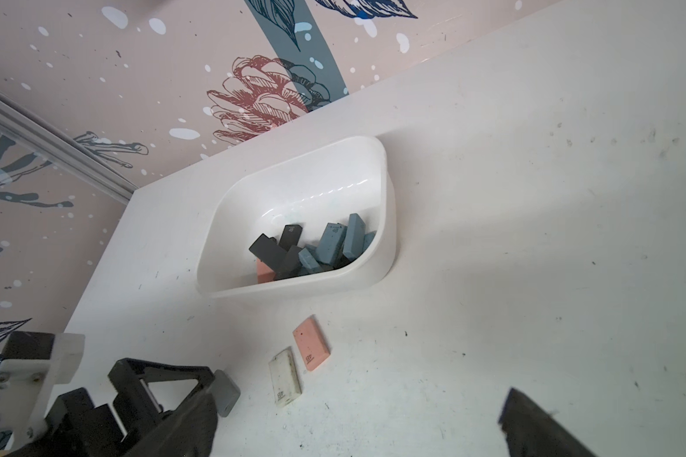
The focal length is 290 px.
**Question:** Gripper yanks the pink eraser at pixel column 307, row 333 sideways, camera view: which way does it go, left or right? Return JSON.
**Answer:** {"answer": "right"}

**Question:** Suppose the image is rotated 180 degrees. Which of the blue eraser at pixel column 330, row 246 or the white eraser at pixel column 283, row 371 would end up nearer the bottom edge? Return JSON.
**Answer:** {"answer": "the blue eraser"}

